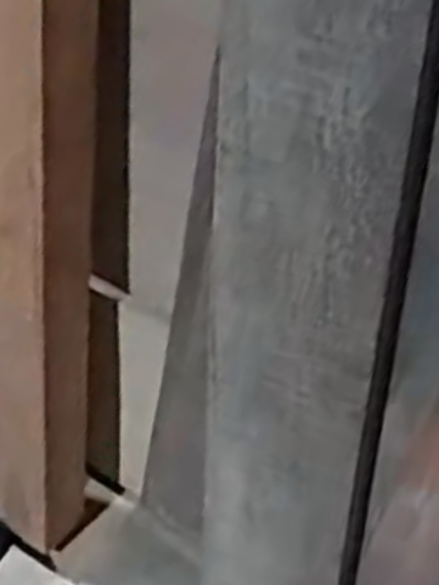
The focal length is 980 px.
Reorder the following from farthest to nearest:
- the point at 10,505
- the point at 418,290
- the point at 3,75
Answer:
the point at 10,505 → the point at 3,75 → the point at 418,290

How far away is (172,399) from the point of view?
668 millimetres

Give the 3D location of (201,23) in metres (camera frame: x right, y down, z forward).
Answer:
(-0.010, -0.155, 0.554)

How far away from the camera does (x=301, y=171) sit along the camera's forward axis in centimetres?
47.6

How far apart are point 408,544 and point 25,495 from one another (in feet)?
1.006

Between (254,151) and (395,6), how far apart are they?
109 millimetres

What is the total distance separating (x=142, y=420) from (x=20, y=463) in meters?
0.096

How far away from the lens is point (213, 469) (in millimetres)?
645

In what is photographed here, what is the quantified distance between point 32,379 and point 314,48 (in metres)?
0.355

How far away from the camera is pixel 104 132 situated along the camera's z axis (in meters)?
0.619

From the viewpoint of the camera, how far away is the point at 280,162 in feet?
1.574

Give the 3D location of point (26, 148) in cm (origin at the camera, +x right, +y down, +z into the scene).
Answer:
(-11.8, -8.8, 59.5)

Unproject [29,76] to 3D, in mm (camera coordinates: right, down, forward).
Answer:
(-111, -126, 562)

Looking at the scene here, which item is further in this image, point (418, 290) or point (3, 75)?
point (3, 75)

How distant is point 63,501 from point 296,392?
11.07 inches

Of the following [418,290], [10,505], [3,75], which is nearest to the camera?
[418,290]

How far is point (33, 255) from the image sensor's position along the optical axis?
63.6 centimetres

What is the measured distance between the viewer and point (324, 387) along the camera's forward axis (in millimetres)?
551

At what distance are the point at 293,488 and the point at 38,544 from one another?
0.270 m

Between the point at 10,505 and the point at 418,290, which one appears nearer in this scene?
the point at 418,290

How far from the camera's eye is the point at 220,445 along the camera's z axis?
2.063 feet

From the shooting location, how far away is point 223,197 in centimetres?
51.5
